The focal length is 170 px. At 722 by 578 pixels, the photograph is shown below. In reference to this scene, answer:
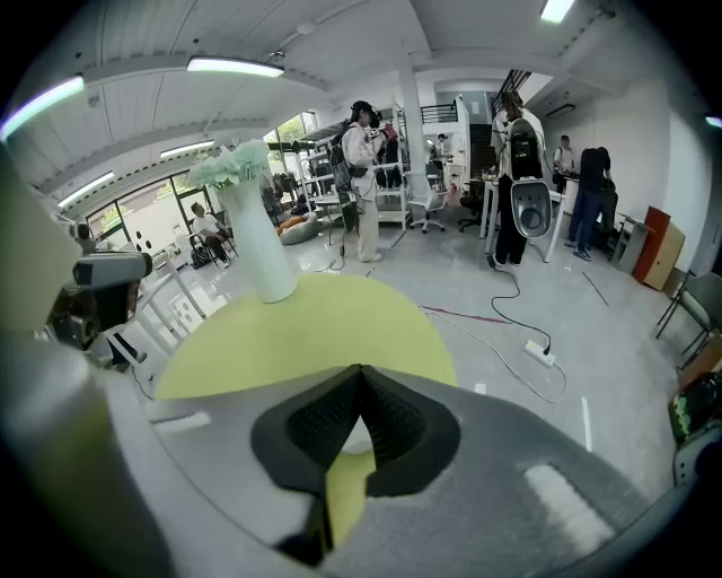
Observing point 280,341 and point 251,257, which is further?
point 251,257

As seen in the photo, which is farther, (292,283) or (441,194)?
(441,194)

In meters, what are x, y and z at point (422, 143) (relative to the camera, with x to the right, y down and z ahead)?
(0.940, -2.142, 2.126)

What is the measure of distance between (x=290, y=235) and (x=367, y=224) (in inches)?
69.89

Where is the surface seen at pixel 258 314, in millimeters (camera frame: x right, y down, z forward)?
(-203, 63, 305)

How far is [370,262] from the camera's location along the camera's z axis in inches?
74.29

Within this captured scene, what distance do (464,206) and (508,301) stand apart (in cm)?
171.5

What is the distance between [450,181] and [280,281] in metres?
5.421

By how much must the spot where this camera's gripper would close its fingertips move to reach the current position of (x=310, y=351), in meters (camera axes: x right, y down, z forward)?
(-0.062, 0.042, 0.112)

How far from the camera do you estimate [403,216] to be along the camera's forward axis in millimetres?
2493

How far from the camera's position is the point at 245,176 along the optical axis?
0.217 m

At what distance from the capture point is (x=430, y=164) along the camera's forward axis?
3.367 meters

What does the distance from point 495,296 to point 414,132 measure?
8.531ft

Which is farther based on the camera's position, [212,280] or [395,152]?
[212,280]

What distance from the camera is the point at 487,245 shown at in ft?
5.298

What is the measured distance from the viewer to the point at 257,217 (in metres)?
0.268

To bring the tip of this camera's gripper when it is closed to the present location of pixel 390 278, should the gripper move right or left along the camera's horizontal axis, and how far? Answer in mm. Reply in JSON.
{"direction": "right", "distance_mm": 280}

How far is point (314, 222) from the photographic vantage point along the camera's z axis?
298.4 cm

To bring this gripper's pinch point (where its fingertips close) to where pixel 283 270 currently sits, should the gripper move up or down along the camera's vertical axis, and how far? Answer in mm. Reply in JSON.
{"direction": "up", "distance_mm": 78}

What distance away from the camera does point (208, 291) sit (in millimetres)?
2209

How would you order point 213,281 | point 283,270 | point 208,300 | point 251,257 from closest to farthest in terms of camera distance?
point 251,257 → point 283,270 → point 208,300 → point 213,281

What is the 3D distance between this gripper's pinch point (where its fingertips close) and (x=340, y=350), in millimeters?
116

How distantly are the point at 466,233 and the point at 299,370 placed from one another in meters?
2.644

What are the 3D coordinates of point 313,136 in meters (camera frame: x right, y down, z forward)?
(-0.882, -2.658, 2.470)

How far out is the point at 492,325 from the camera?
931mm

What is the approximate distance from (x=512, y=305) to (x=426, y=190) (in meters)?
1.752

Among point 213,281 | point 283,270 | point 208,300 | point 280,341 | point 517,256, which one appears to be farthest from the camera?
point 213,281
